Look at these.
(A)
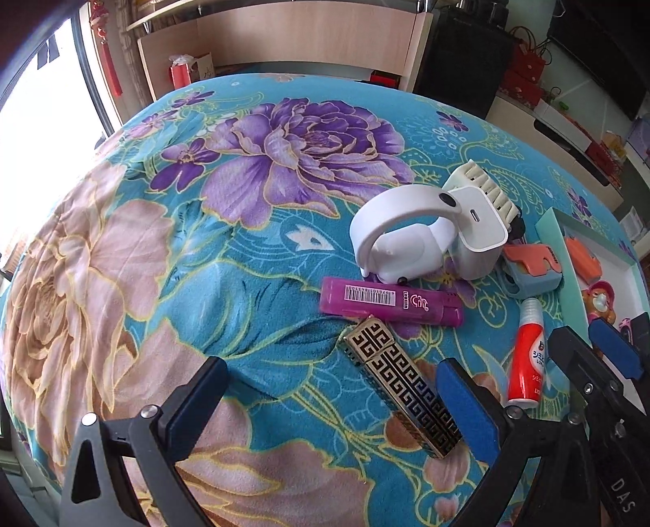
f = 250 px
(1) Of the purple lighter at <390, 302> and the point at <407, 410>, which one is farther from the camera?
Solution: Of the point at <407, 410> and the purple lighter at <390, 302>, the more remote from the camera is the purple lighter at <390, 302>.
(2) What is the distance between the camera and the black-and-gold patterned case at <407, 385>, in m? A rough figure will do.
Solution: Relative to the camera, the black-and-gold patterned case at <407, 385> sits at a depth of 0.10 m.
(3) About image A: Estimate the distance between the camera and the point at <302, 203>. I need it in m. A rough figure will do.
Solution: The z-distance from the camera to the point at <302, 203> is 0.17 m.
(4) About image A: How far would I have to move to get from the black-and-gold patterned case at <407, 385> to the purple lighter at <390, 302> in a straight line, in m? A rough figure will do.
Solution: The straight-line distance between the black-and-gold patterned case at <407, 385> and the purple lighter at <390, 302> is 0.04 m.
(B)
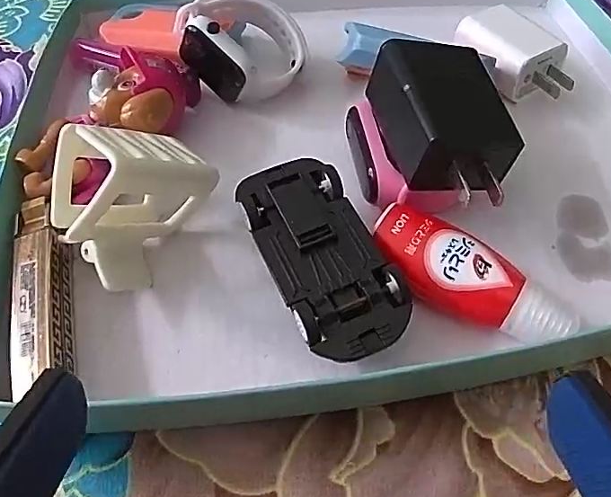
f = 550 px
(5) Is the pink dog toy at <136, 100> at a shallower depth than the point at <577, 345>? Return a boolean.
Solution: False
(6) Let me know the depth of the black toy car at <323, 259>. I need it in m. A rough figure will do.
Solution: The black toy car at <323, 259> is at a depth of 0.17 m.
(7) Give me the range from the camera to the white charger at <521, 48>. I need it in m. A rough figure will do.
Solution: The distance from the camera to the white charger at <521, 48> comes out to 0.23 m.
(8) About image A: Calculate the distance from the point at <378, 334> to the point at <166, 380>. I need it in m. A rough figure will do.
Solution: The Euclidean distance from the point at <378, 334> to the point at <166, 380> measures 0.11 m.
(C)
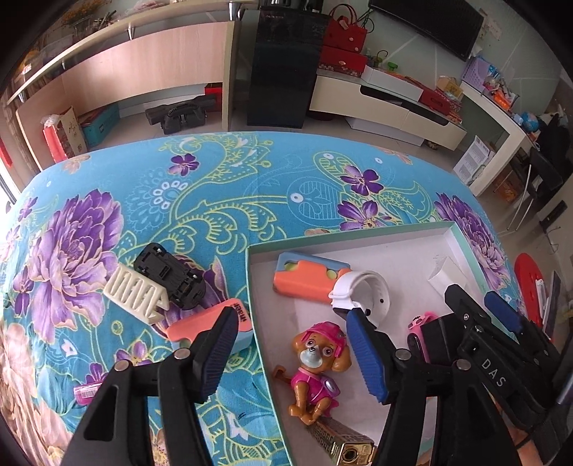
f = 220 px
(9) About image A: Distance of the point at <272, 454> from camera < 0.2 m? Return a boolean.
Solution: True
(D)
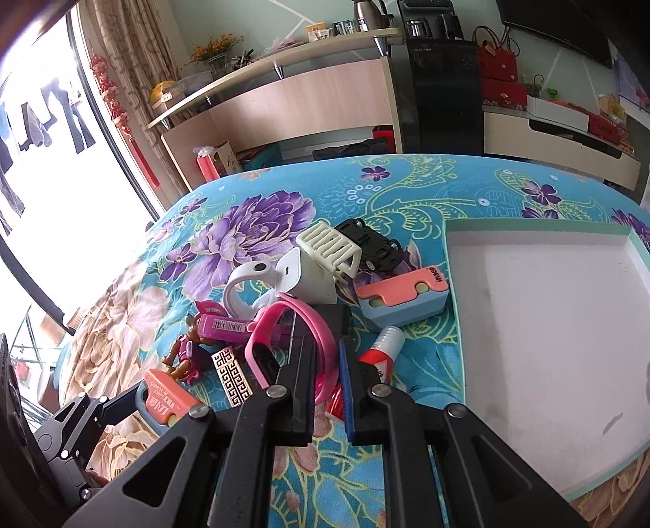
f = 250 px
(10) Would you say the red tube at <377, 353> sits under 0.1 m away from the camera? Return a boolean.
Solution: False
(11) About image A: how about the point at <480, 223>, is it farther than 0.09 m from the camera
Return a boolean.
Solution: True
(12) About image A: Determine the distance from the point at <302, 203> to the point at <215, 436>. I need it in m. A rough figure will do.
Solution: The actual distance between the point at <302, 203> and the point at <215, 436> is close to 0.15 m.
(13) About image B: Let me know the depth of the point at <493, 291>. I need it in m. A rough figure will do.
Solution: The photo places the point at <493, 291> at a depth of 0.17 m.
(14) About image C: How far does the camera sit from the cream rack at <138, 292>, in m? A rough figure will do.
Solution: Seen from the camera, the cream rack at <138, 292> lies at a depth of 0.13 m.
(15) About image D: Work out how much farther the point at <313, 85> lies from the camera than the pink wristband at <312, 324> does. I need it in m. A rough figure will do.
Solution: The depth of the point at <313, 85> exceeds that of the pink wristband at <312, 324> by 0.94 m.
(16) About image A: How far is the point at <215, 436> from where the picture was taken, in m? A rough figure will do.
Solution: Relative to the camera, the point at <215, 436> sits at a depth of 0.09 m.
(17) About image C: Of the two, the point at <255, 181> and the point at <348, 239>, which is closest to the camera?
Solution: Comparing the point at <255, 181> and the point at <348, 239>, the smaller distance from the camera belongs to the point at <348, 239>.
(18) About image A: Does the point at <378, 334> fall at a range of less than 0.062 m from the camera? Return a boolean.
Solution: False
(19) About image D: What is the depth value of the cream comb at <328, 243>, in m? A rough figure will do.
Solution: The z-distance from the camera to the cream comb at <328, 243> is 0.20 m.
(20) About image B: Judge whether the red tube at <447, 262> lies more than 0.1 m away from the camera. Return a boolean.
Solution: True
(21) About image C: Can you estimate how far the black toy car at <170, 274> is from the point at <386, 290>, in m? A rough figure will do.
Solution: distance from the point at <386, 290> to the black toy car at <170, 274> is roughly 0.19 m
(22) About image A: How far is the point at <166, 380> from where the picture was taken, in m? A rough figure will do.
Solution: The point at <166, 380> is at a depth of 0.10 m.
